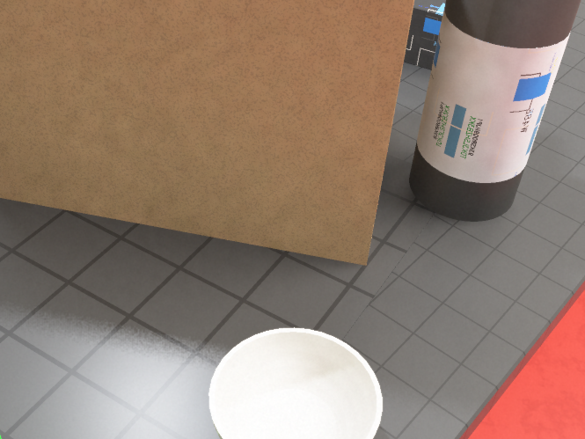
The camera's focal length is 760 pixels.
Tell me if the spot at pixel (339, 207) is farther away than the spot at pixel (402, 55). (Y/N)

Y

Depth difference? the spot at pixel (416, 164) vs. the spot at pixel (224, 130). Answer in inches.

4.2 inches

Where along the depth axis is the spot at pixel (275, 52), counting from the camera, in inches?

18.2 inches

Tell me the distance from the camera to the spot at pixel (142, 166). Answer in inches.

21.4 inches

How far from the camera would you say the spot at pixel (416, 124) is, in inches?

27.8 inches

